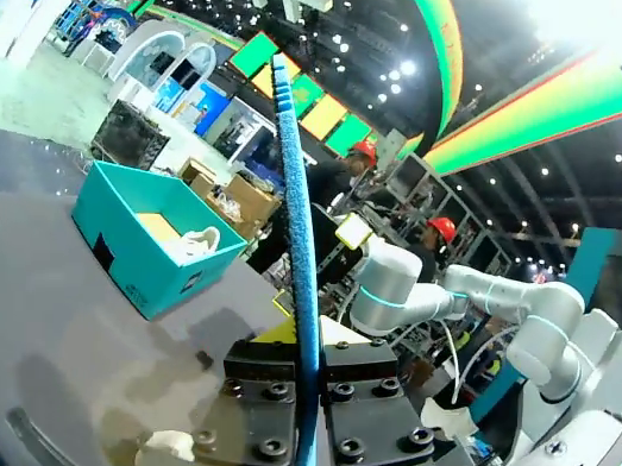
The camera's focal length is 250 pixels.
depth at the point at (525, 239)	5.58 m
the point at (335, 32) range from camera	4.92 m
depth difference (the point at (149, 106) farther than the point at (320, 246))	3.92 m
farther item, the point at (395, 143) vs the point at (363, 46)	The point at (395, 143)
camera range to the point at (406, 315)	0.47 m
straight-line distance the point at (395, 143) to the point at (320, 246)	7.19 m
